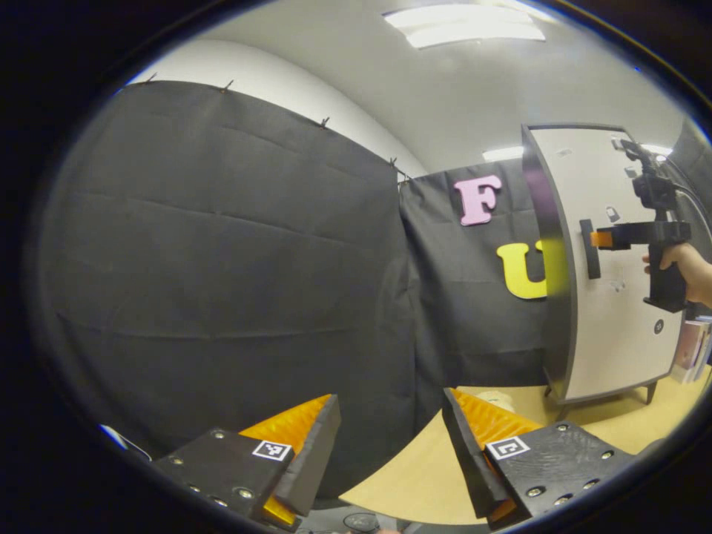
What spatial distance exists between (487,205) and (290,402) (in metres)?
1.398

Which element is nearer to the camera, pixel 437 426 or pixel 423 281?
pixel 437 426

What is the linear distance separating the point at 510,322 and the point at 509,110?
2.692 metres

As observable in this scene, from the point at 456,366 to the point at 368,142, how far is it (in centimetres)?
234.4

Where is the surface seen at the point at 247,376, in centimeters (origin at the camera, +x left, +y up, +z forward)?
(34.8, -37.8, 60.9)

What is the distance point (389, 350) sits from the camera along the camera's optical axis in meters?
1.062

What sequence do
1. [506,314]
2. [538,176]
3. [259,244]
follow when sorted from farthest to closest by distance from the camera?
1. [506,314]
2. [259,244]
3. [538,176]

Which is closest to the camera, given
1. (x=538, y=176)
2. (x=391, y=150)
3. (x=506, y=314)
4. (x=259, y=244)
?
(x=538, y=176)

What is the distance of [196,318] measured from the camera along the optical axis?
544 mm

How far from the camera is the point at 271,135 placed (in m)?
0.800

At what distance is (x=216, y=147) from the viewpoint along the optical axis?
616mm

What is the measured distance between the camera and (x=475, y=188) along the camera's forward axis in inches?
46.94

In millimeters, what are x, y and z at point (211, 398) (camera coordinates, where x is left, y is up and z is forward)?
(446, -431, 498)

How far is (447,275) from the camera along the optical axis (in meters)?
1.101

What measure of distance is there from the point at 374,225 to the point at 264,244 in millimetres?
651

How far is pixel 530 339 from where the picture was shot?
79.2 centimetres

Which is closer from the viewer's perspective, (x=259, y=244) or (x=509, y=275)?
(x=259, y=244)

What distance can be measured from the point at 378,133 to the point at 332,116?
81.2 cm

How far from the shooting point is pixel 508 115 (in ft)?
5.872

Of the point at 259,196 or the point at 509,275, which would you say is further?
the point at 509,275

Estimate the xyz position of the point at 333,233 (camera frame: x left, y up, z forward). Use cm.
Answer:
(9.9, 16.3, 100.3)

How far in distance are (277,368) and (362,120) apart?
2.616 metres

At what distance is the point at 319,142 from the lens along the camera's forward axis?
1.023 meters
